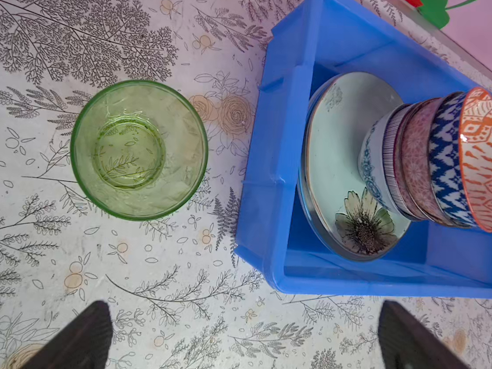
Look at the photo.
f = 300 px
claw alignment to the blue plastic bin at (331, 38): Right 9.4cm; up 4.4cm
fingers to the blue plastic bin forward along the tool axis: 27.0cm
